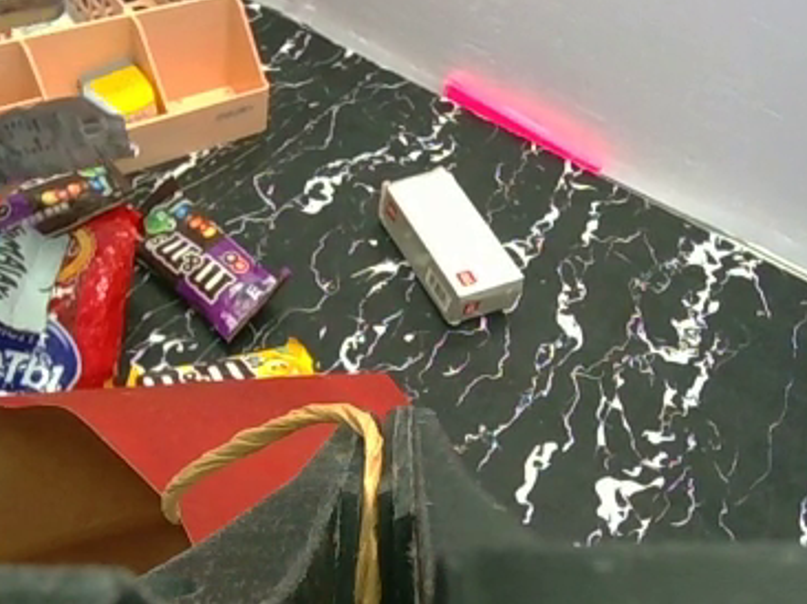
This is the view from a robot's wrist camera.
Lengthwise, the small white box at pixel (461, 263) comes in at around 0.119 metres.
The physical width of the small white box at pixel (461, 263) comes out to 0.061 metres.
